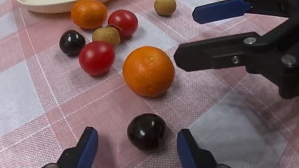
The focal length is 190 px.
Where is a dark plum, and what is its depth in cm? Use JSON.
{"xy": [146, 132], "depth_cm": 11.2}
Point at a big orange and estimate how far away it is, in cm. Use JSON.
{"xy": [148, 71], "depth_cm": 13.3}
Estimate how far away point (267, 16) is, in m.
0.271
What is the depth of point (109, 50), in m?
0.156
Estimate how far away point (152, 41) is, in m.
0.200
